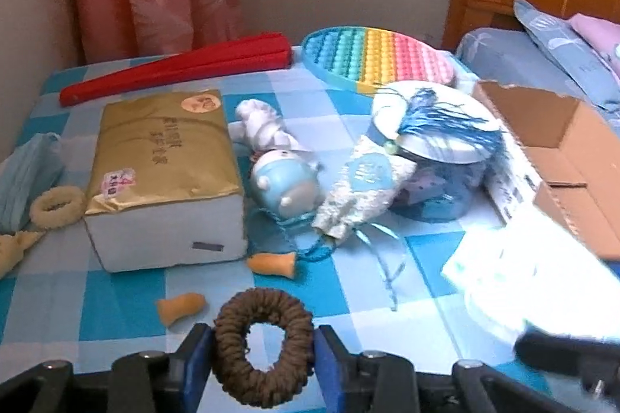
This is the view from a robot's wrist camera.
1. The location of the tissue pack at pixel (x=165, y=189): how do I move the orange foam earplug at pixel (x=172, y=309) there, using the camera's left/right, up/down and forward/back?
left: 0.003 m, up: 0.071 m and back: 0.002 m
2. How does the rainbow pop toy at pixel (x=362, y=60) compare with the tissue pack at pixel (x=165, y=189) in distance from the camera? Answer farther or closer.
farther
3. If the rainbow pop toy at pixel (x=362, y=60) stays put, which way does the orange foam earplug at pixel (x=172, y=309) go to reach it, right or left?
right
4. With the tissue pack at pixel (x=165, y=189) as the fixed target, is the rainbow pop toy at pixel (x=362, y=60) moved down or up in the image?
down
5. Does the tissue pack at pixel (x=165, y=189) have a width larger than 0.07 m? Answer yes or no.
yes
